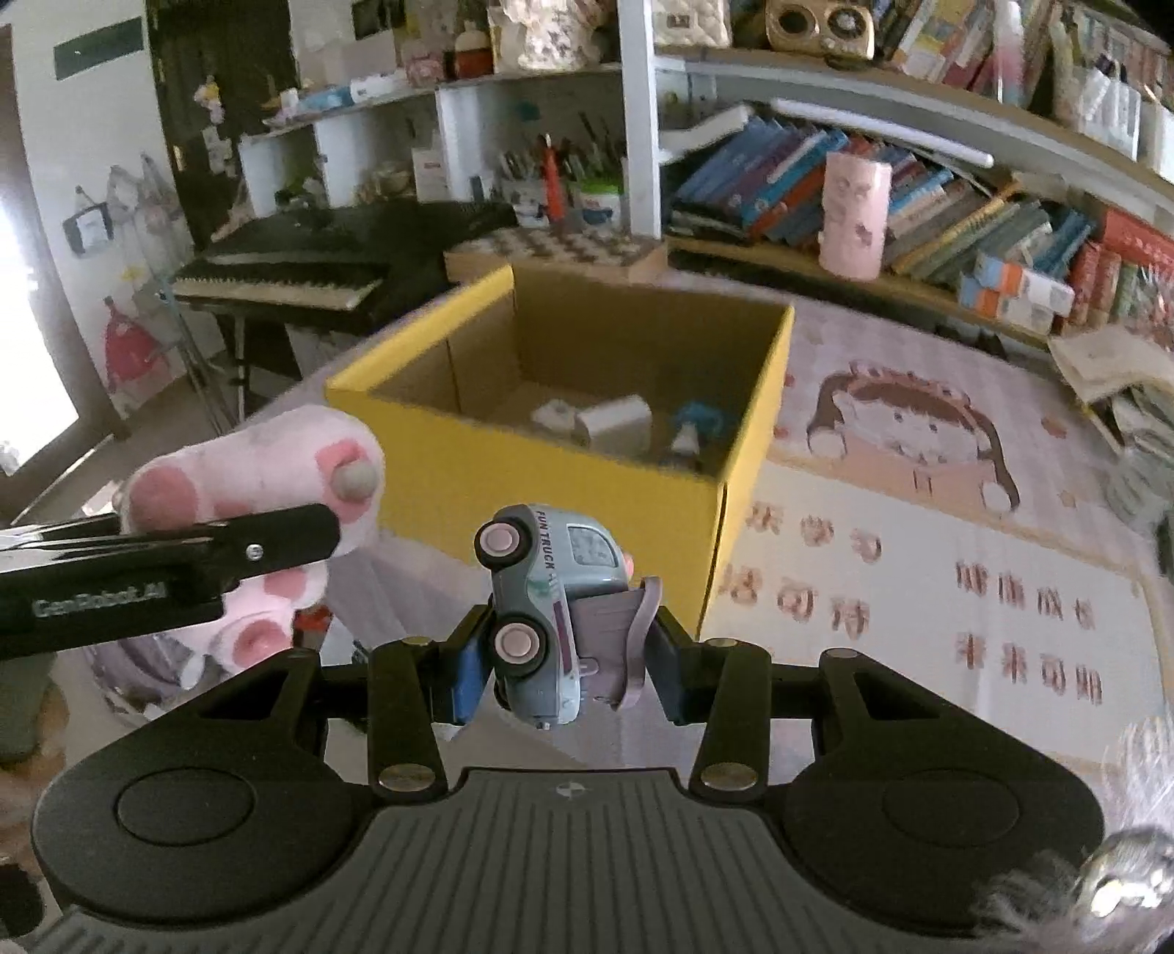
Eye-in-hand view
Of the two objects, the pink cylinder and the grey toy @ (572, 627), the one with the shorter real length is the grey toy.
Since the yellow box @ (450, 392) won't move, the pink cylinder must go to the left in the image to meet it.
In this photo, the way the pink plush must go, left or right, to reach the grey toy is right.
